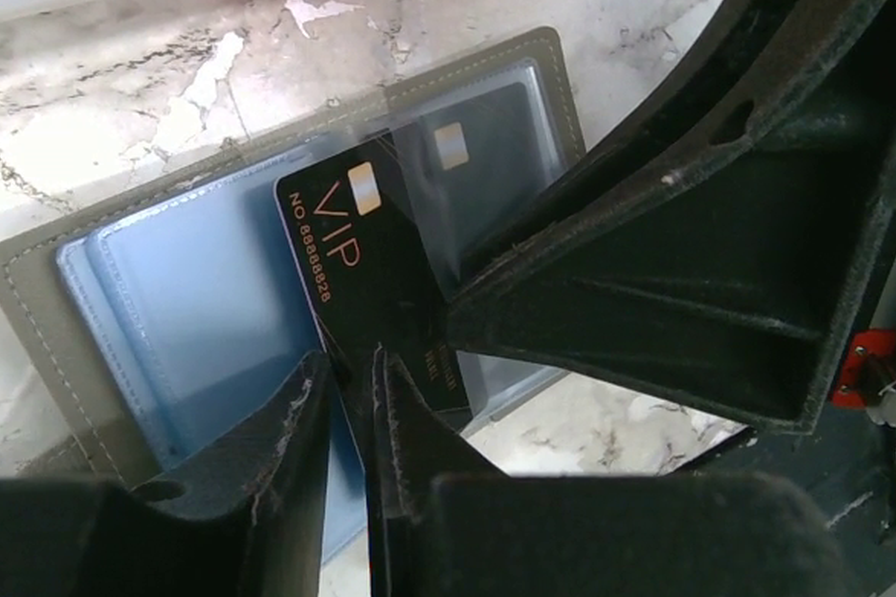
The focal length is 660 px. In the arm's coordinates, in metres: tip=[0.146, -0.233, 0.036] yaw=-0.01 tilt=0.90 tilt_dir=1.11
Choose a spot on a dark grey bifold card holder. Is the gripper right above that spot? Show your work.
Dark grey bifold card holder: pixel (57, 271)
Where the gripper would land: (308, 348)
Error right in the picture: about -0.057 m
Error up in the picture: about 0.022 m
Picture right, in the arm's axes = (cos(yaw), sin(yaw)) = (cos(-0.01), sin(-0.01)) = (1.000, -0.010)
Picture up, in the arm's axes = (-sin(yaw), cos(yaw)) = (0.010, 1.000)
Move = error right * picture right + error up * picture up = -0.057 * (1.000, -0.010) + 0.022 * (0.010, 1.000) = (-0.057, 0.023) m
Target = tip + move = (0.146, -0.233) + (-0.057, 0.023) = (0.089, -0.210) m
Distance to move = sqrt((-0.057)^2 + 0.023^2) = 0.061 m
Lined up (within 0.02 m)? 0.061 >= 0.02, so no
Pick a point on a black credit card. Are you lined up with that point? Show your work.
Black credit card: pixel (376, 298)
Where the gripper would land: (308, 348)
Error right in the picture: about 0.013 m
Error up in the picture: about 0.014 m
Picture right, in the arm's axes = (cos(yaw), sin(yaw)) = (cos(-0.01), sin(-0.01)) = (1.000, -0.010)
Picture up, in the arm's axes = (-sin(yaw), cos(yaw)) = (0.010, 1.000)
Move = error right * picture right + error up * picture up = 0.013 * (1.000, -0.010) + 0.014 * (0.010, 1.000) = (0.013, 0.014) m
Target = tip + move = (0.146, -0.233) + (0.013, 0.014) = (0.159, -0.219) m
Distance to move = sqrt(0.013^2 + 0.014^2) = 0.019 m
Lined up (within 0.02 m)? 0.019 < 0.02, so yes
